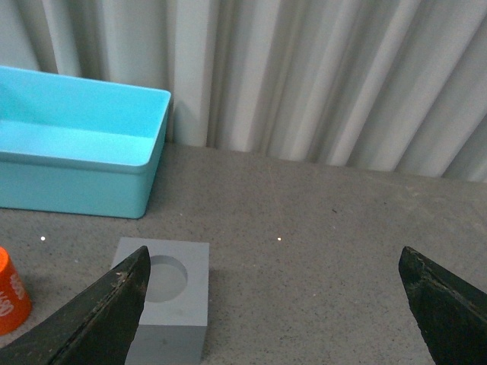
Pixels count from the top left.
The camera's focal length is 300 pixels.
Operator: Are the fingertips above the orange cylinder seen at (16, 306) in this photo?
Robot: Yes.
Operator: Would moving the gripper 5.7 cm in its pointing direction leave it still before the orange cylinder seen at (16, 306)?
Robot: Yes.
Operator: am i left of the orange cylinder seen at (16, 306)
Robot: No.
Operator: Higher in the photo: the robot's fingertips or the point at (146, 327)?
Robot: The robot's fingertips.
